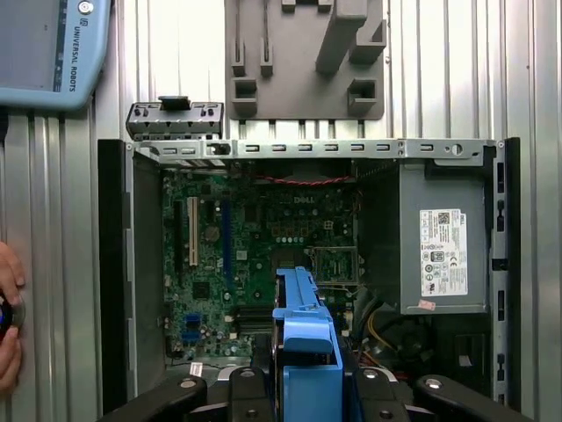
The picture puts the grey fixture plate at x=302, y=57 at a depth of 45.7 centimetres.
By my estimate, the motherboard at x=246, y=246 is 44.4 centimetres from the camera.
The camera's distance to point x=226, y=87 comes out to 45.6 centimetres.
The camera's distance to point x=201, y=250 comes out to 44.1 centimetres.
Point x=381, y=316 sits 46.0 centimetres from the camera.
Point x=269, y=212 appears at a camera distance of 44.5 centimetres.
